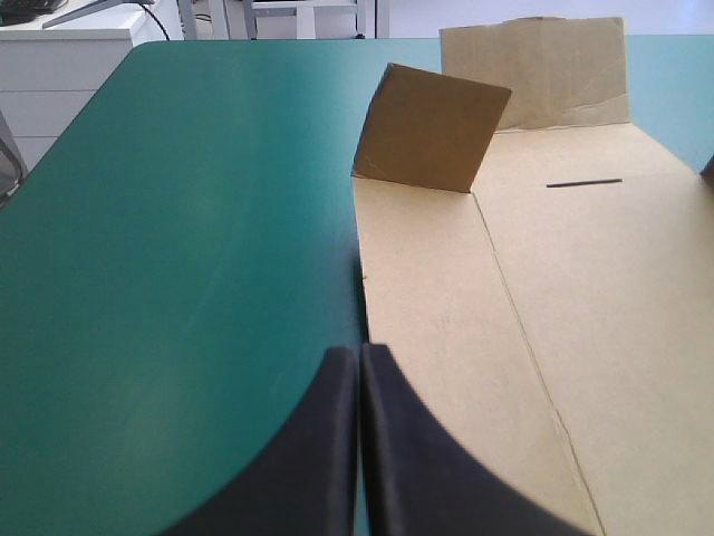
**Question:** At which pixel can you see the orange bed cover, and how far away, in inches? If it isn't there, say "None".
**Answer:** None

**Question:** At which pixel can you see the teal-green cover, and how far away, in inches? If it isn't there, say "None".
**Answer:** [180, 257], 15.7 inches

